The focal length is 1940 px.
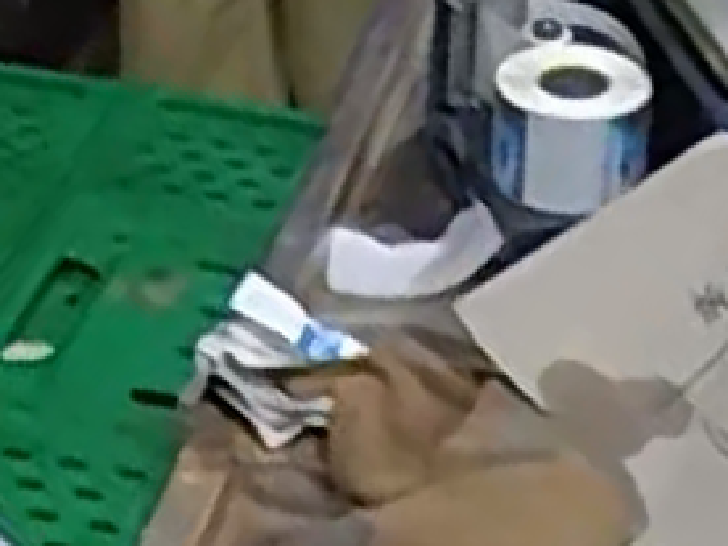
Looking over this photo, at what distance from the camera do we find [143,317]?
3.979 feet

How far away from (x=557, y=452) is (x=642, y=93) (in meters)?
0.283

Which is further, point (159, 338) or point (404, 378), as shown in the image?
point (159, 338)

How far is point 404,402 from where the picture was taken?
2.996ft

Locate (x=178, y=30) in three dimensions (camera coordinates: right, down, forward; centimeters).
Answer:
(-20.4, -26.7, 215.0)

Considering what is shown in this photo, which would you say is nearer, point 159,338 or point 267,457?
point 267,457

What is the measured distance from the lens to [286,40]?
2119 mm

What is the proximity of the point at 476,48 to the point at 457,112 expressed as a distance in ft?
0.134

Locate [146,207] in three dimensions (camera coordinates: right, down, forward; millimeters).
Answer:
(-143, -44, 1309)

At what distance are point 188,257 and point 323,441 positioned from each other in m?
0.371

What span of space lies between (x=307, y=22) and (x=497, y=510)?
1302 millimetres

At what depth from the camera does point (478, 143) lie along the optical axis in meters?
1.116

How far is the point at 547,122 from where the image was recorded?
103.5 cm

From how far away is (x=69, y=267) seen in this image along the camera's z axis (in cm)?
124.8

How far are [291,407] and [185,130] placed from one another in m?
0.503

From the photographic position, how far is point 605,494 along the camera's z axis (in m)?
0.870

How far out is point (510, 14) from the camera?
113.4 cm

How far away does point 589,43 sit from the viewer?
43.82 inches

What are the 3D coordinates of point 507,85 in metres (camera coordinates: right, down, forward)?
(0.079, -0.103, 1.069)

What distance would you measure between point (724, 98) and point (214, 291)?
1.173ft
